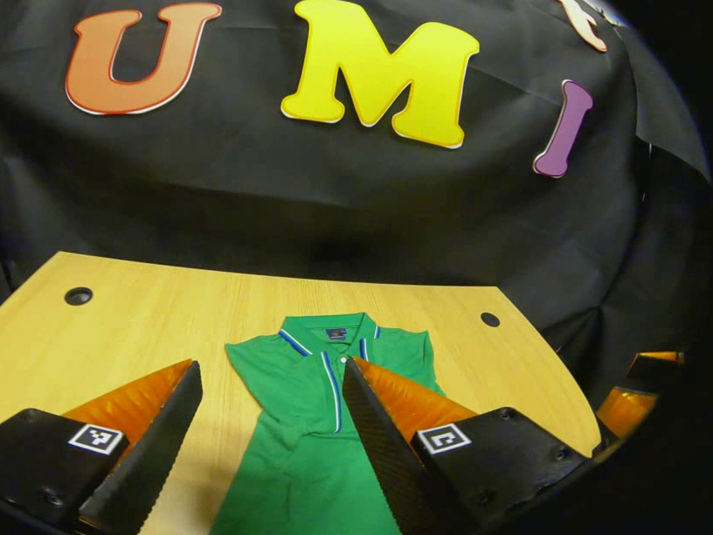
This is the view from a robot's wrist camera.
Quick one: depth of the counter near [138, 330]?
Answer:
28.1 cm.
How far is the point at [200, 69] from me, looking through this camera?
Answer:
22.1 cm.
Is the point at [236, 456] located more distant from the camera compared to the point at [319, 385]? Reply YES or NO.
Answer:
NO.
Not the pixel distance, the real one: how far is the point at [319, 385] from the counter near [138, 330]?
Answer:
25.8 cm.
